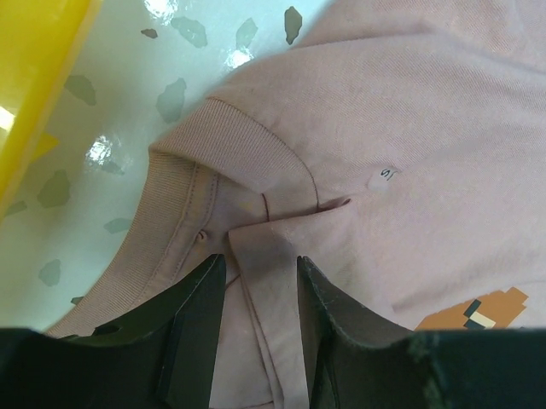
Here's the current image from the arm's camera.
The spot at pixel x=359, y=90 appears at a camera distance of 12.9 cm.
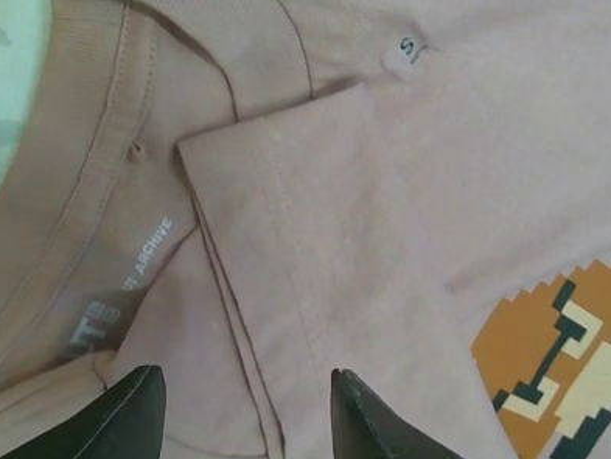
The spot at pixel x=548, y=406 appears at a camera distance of 27.9 cm.
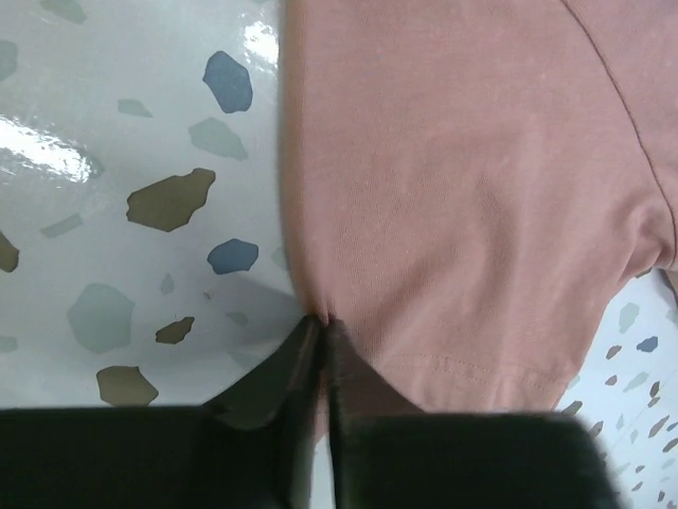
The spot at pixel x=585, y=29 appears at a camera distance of 14.4 cm.
